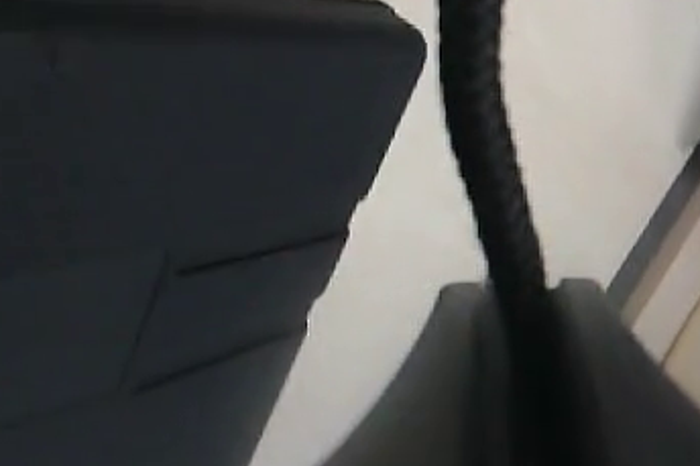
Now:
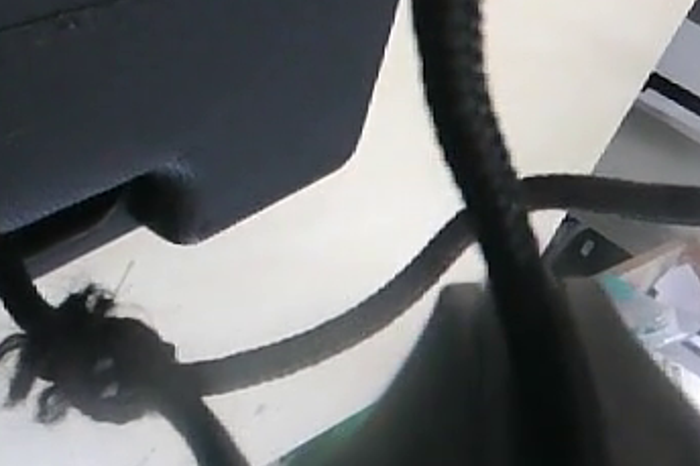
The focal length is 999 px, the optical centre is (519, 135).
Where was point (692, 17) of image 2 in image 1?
hidden
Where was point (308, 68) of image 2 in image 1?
[184, 465]
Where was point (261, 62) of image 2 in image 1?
[140, 465]
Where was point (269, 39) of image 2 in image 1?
[152, 443]
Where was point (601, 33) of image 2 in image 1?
hidden
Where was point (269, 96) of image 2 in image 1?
out of view
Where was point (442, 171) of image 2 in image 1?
out of view
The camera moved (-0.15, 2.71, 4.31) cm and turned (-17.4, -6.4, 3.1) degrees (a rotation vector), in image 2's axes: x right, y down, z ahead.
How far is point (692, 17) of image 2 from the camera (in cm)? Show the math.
In image 1: hidden, so can't triangulate
Depth by eye ≈ 120.3 cm
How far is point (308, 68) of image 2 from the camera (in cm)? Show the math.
In image 1: (184, 465)
Lens distortion: small
With the camera's turn undone = (184, 465) rotated by (17.4, 6.4, -3.1) degrees = (327, 159)
Shift in y = 159 - 68 = 91 px
Pixels from centre = 159 - 135 = 24 px
Depth = (focal length × move down - pixels from centre × move ahead) / shift = (999 × 2.71 - 24 × 4.31) / 91 = (2707.29 - 103.44) / 91 = 2603.85 / 91 = 28.6 cm
